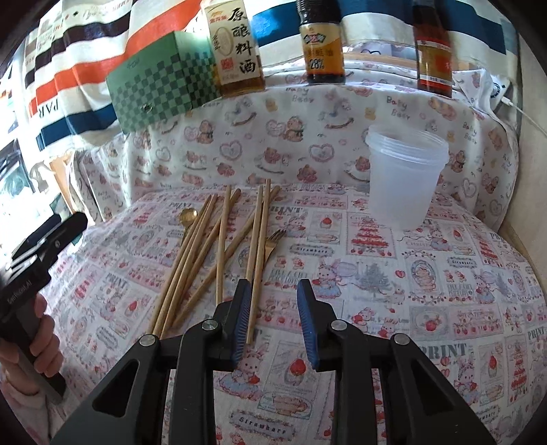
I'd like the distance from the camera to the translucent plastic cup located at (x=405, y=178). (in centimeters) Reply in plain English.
Close to 17.1cm.
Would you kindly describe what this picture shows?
Black gripper fingers reach over a patterned cloth with slender wooden sticks and gold-coloured cutlery lying on it, with a translucent plastic cup, a green checked box, a carton and bottles further back.
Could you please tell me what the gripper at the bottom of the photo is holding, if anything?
Nothing visible
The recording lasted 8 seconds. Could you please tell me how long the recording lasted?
8 seconds
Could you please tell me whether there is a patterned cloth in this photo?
Yes, there is.
